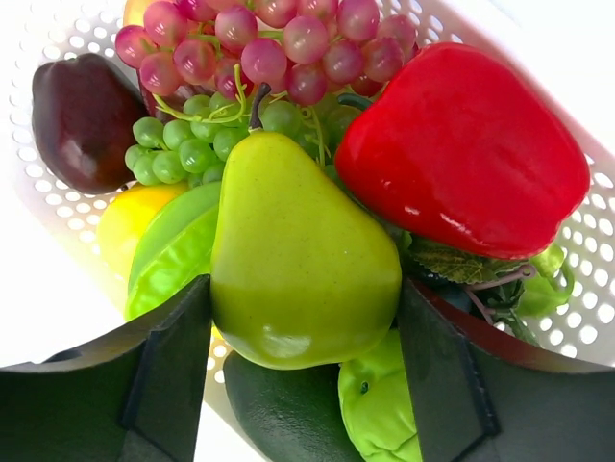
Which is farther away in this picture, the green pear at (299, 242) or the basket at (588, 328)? basket
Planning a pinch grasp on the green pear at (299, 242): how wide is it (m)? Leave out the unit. 0.068
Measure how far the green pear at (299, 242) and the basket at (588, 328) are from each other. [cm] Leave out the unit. 13.6
